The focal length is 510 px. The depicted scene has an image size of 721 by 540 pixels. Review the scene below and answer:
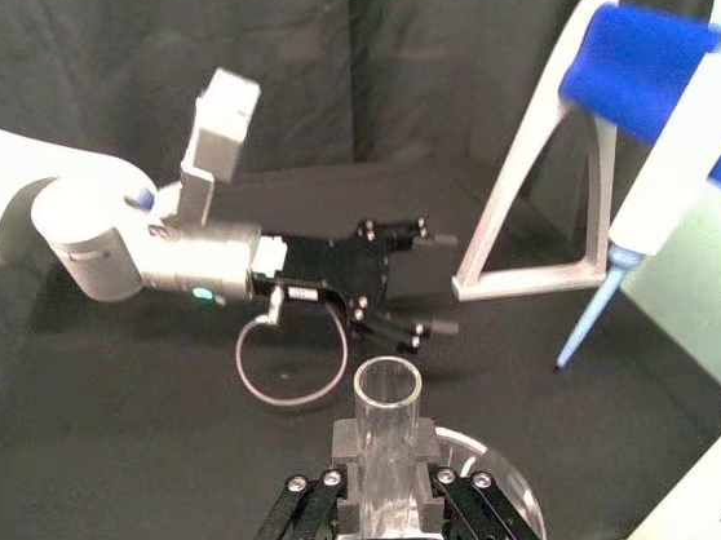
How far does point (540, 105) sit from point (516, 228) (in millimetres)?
232

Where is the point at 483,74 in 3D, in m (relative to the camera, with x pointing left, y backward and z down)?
(-0.179, -0.745, -0.285)

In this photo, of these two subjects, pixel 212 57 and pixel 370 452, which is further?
pixel 212 57

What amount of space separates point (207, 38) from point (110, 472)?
1.744ft

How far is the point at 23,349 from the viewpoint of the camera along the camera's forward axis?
0.450m

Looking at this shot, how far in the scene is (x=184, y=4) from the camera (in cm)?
62.1

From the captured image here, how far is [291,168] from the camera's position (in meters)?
0.772

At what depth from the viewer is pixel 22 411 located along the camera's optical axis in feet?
1.297

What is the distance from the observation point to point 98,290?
0.373m

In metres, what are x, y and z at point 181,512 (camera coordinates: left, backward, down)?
(0.119, -0.332, 0.161)

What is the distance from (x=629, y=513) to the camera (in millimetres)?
342

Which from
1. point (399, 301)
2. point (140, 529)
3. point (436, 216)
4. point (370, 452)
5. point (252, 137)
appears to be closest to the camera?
point (370, 452)

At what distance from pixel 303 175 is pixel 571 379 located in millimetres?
471

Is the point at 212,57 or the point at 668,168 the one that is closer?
the point at 668,168

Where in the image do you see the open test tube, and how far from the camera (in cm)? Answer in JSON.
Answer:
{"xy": [389, 414], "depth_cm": 13.0}

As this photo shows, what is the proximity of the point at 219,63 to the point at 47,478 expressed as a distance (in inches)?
20.84

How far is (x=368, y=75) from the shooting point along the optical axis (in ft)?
2.375

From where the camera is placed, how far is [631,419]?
404mm
